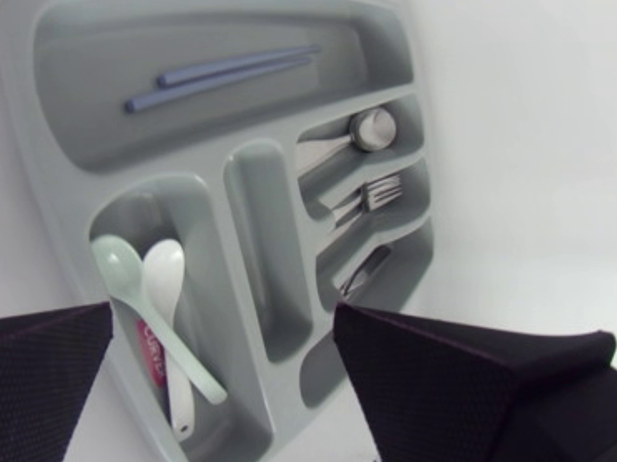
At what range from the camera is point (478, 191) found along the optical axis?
664 mm

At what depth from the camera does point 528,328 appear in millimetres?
717

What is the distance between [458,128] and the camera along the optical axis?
2.068ft

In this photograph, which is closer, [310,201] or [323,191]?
[310,201]

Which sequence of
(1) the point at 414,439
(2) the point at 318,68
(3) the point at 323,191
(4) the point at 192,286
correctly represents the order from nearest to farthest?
(1) the point at 414,439, (4) the point at 192,286, (3) the point at 323,191, (2) the point at 318,68

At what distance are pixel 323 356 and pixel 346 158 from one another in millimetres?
170

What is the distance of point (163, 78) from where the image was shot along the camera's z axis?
17.2 centimetres

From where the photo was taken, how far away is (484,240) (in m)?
0.699

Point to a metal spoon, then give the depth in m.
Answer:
(371, 128), 0.350 m

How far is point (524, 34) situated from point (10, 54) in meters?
0.661

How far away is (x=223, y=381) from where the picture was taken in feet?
0.711

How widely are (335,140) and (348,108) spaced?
0.067 metres

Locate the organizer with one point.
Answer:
(44, 85)

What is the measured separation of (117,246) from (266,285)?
10.7 centimetres

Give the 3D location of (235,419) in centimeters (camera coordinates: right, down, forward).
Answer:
(-4.3, 12.6, 22.6)

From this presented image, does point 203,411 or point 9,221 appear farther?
point 203,411

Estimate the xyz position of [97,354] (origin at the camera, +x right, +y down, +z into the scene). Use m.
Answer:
(-0.055, 0.034, 0.086)

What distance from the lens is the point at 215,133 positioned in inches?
6.70

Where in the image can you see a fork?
(378, 193)

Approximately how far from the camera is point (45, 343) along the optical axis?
0.058 m
